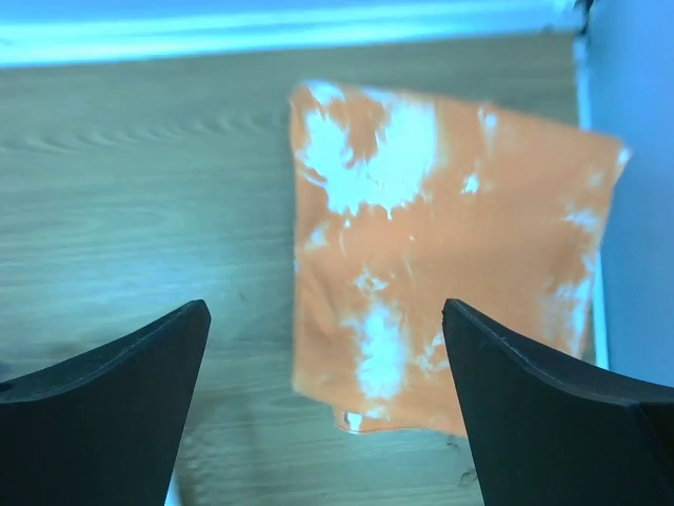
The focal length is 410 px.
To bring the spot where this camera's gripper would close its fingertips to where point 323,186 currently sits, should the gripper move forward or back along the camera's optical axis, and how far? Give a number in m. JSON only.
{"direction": "forward", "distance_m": 0.149}

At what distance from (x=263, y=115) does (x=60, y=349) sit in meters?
0.260

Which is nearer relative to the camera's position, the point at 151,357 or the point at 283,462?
the point at 151,357

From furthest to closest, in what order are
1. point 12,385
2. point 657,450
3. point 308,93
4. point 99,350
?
point 308,93
point 99,350
point 12,385
point 657,450

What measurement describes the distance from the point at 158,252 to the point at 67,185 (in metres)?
0.096

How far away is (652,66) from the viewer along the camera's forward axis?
0.328 meters

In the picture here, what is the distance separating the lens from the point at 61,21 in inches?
13.58

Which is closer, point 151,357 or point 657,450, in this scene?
point 657,450

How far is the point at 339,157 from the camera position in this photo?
296 millimetres

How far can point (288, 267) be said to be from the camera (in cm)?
34.8

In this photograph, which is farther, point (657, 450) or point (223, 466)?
point (223, 466)

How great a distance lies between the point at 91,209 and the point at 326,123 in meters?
0.215

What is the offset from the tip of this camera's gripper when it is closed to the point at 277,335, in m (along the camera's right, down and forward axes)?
(-0.046, 0.048, 0.199)

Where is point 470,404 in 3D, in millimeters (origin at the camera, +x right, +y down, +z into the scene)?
(38, 43, 119)

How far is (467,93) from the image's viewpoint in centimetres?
35.5

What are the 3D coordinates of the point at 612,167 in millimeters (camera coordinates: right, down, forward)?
(205, -66, 307)

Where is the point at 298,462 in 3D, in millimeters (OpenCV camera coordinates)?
(-35, 175, 348)

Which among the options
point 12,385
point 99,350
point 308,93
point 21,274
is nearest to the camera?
point 12,385

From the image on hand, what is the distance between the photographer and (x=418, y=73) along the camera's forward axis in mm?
354

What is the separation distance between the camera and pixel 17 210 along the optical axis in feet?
1.128

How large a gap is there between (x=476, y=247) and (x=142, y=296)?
10.81 inches

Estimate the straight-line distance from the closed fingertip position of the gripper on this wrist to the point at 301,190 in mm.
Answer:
161

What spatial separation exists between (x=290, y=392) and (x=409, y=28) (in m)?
0.329

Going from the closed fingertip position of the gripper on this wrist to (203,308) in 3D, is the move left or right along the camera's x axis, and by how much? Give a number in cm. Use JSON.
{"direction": "left", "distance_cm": 4.2}

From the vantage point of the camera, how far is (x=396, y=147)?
30.9 centimetres

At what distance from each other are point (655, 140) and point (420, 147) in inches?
7.68

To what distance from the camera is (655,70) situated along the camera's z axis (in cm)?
32.5
